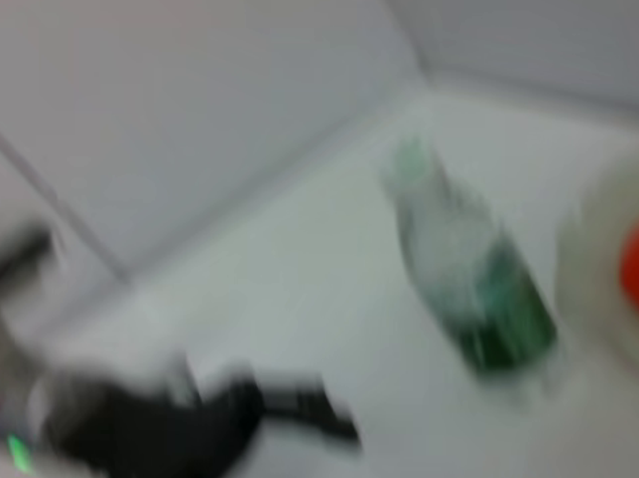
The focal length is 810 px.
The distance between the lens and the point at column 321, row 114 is 84.9 cm.
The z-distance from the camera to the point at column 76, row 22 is 77.6 cm.
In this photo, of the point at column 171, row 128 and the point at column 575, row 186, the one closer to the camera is the point at column 575, row 186.
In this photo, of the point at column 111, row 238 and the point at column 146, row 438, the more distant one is the point at column 111, row 238.
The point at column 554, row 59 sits 69.5 cm from the camera.
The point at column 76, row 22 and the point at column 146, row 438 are 53.1 cm apart.
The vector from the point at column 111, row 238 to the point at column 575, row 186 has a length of 49.4 cm.
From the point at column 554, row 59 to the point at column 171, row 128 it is 38.5 cm.
